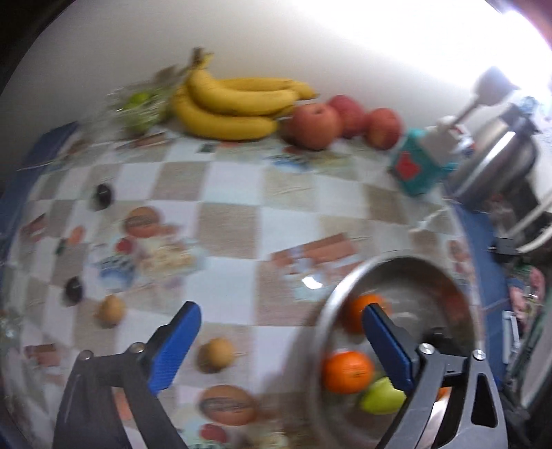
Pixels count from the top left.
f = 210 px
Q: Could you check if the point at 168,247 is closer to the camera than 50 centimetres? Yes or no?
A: yes
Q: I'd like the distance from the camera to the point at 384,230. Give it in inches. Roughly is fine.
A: 10 inches
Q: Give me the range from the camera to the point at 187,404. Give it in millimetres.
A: 130 millimetres
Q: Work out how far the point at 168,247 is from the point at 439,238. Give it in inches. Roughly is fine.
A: 14 inches
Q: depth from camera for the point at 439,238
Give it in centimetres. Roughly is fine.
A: 26 centimetres
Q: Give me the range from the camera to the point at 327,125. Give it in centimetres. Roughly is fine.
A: 25 centimetres
